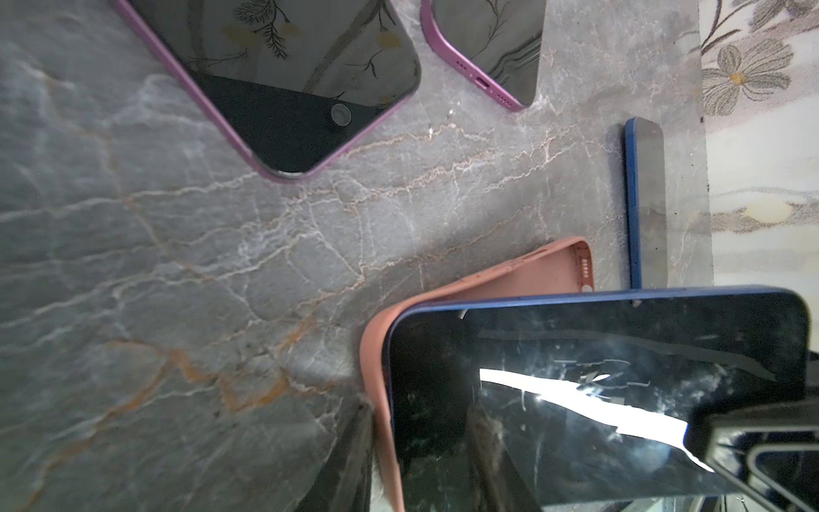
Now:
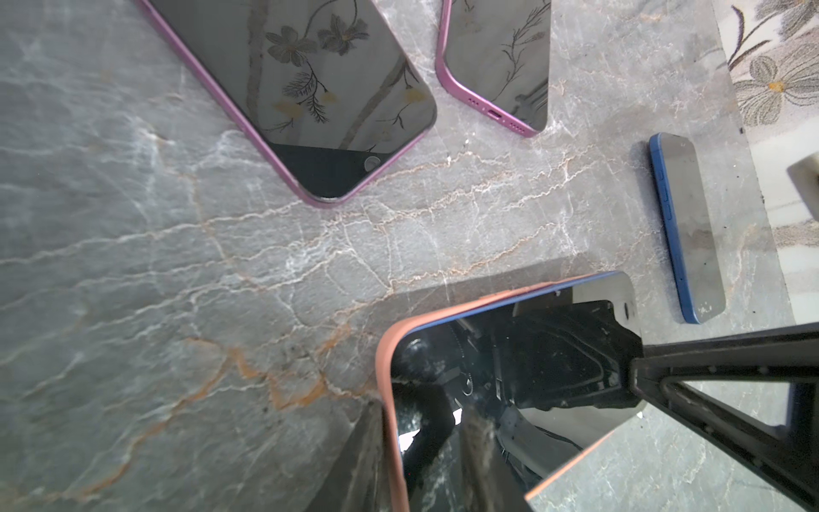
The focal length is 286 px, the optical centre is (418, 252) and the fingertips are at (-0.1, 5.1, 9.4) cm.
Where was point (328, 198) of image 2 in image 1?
[290, 173]
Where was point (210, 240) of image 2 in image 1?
[136, 220]
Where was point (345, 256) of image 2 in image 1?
[310, 240]
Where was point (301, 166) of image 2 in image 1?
[256, 130]
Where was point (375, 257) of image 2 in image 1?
[345, 241]
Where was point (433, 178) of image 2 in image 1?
[412, 152]
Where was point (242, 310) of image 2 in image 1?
[183, 305]
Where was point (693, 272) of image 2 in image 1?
[645, 255]
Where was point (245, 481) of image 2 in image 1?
[195, 491]
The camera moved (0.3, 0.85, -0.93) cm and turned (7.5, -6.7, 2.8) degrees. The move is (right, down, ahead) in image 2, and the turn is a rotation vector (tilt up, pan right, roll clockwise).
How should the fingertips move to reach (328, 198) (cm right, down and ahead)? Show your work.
Match in image 1: (290, 173)
Lens distortion: small
Corrected for the turn = (290, 173) rotated by (-7.5, 6.7, -2.8) degrees = (328, 220)
Disparity in y = 220 - 198 = 22 px
Pixels from centre = 220 - 252 = -32 px
Depth = (focal length · move down - pixels from centre · move ahead) / disparity = (286 · 0.85 - (-32) · (-0.93)) / 22 = (243.1 - 29.76) / 22 = 213.34 / 22 = 9.7 cm
Right of the camera = (x - centre x) · depth / focal length = (328 - 418) · 9.7 / 286 = -3.1 cm
Down from the camera = (y - centre y) · depth / focal length = (198 - 252) · 9.7 / 286 = -1.8 cm
From the fingertips = (right, down, depth) - fingertips = (-3.1, -1.8, 9.7) - (-0.1, 5.1, 9.4) = (-3.0, -6.9, 0.3) cm
If I closed now, would that point be between the fingertips? no
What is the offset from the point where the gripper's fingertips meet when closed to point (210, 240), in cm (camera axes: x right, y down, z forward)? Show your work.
Match in image 1: (136, 220)
Lens distortion: small
Corrected for the turn = (136, 220) rotated by (-7.5, 6.7, -2.8) degrees = (196, 271)
Disparity in y = 271 - 240 = 31 px
Pixels from centre = 271 - 252 = 19 px
Depth = (focal length · move down - pixels from centre · move ahead) / disparity = (286 · 0.85 - 19 · (-0.93)) / 31 = (243.1 - (-17.67)) / 31 = 260.77 / 31 = 8.4 cm
Right of the camera = (x - centre x) · depth / focal length = (210 - 418) · 8.4 / 286 = -6.1 cm
Down from the camera = (y - centre y) · depth / focal length = (240 - 252) · 8.4 / 286 = -0.4 cm
From the fingertips = (right, down, depth) - fingertips = (-6.1, -0.4, 8.4) - (-0.1, 5.1, 9.4) = (-6.0, -5.5, -1.0) cm
If I closed now, would that point be between the fingertips? no
